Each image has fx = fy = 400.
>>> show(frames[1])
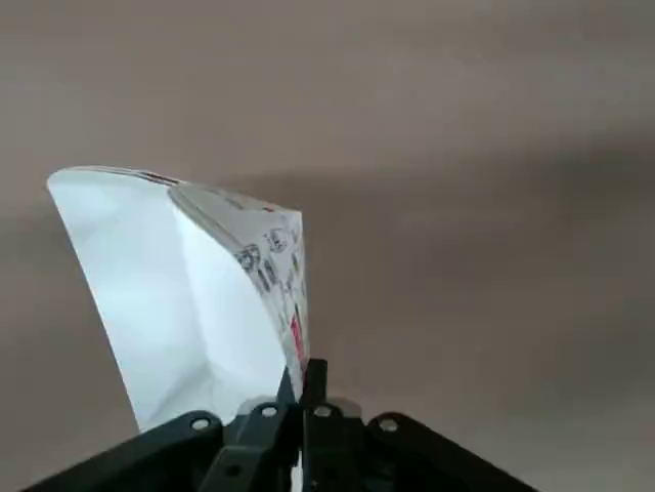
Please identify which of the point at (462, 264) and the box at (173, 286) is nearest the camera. the box at (173, 286)
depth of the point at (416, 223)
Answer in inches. 10.0 in
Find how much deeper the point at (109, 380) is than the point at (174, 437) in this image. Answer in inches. 5.9 in
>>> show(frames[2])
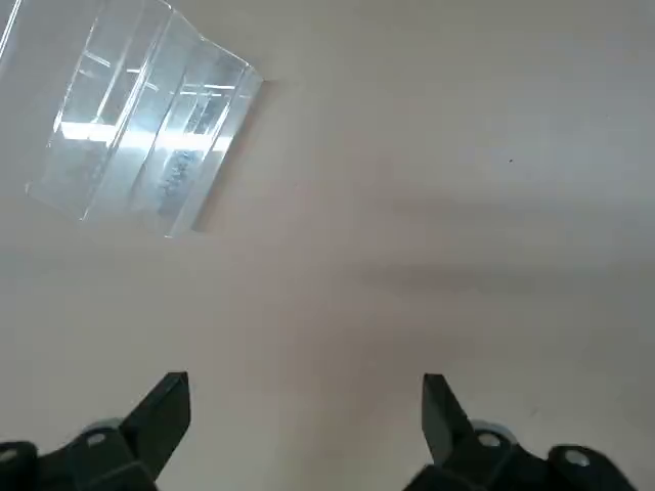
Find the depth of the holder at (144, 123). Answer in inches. 21.0 in
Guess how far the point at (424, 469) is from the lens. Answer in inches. 3.2 in
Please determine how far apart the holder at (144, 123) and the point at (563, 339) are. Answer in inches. 26.8 in
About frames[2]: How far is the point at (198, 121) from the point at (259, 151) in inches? 3.6 in
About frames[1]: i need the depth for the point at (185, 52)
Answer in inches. 8.4 in
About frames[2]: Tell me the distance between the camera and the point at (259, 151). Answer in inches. 21.6 in
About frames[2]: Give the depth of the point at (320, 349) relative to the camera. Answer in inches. 23.6 in
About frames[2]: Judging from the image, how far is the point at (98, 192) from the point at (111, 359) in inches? 10.0 in
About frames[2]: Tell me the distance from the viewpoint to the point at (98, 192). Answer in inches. 21.7 in
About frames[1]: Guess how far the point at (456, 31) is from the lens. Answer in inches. 9.0 in
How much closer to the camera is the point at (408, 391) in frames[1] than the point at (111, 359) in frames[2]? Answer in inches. 12.6 in
